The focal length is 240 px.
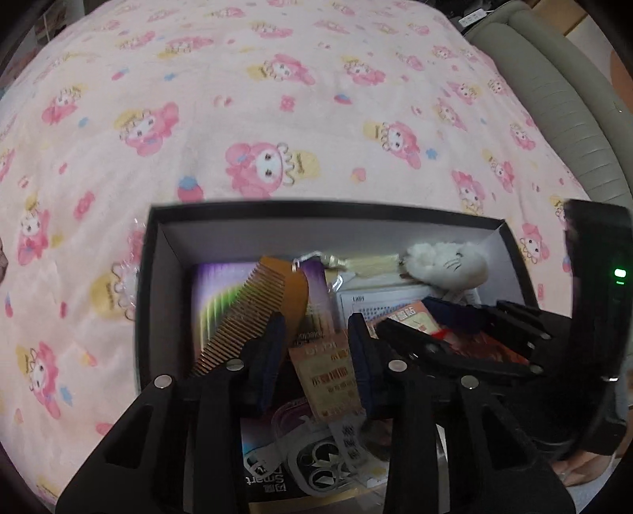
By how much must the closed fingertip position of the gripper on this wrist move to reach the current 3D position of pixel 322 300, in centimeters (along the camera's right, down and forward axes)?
(0.7, -0.4, 4.9)

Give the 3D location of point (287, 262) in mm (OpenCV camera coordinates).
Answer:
(-19, 3, 172)

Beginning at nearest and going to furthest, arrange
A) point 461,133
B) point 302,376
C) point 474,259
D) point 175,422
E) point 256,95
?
point 175,422, point 302,376, point 474,259, point 256,95, point 461,133

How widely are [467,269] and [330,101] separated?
0.27 metres

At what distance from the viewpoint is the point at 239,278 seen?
6.70 inches

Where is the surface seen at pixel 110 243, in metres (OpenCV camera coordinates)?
(-0.194, -0.015, 0.172)

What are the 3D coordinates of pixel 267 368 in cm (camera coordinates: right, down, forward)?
(-1.7, 4.0, 8.2)

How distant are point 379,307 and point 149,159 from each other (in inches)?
10.68

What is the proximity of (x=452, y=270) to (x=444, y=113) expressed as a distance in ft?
1.25

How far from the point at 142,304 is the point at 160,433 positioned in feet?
0.24

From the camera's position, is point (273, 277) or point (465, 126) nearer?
point (273, 277)

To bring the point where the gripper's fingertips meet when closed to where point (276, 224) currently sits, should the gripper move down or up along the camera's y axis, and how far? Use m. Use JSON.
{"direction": "up", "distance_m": 0.055}

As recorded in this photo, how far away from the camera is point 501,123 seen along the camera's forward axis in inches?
14.99

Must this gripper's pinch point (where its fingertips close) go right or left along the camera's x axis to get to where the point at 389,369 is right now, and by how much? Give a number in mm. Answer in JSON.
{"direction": "right", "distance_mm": 26}

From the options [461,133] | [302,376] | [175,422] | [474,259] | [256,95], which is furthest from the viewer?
[461,133]

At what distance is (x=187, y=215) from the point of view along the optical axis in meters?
0.12

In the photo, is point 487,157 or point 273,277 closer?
point 273,277

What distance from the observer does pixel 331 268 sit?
0.655ft

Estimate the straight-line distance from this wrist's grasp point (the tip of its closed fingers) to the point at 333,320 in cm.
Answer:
5.0

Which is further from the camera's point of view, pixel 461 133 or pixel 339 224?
pixel 461 133

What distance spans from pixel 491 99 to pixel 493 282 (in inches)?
21.74

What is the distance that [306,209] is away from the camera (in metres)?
0.14

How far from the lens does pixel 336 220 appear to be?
0.15m

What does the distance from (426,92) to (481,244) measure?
372 millimetres

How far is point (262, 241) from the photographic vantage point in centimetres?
15.8

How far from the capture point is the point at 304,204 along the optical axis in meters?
0.14

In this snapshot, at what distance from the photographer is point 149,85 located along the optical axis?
0.712ft
